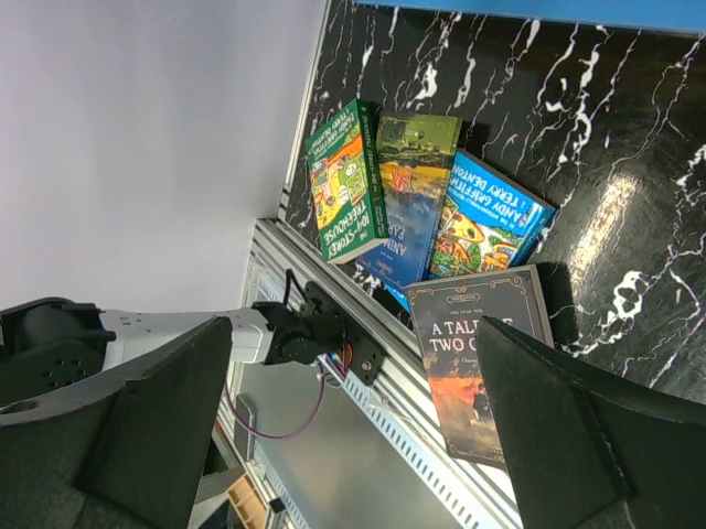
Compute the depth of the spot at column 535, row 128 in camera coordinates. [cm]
The depth is 41.7 cm.

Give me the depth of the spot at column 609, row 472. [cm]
Close to 7.1 cm.

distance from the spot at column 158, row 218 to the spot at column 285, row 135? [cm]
It's about 26.9 cm.

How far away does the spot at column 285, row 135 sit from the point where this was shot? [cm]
Approximately 79.3 cm.

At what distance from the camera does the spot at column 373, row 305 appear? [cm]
It's roughly 62.3 cm from the lens.

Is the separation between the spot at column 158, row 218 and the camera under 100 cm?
yes

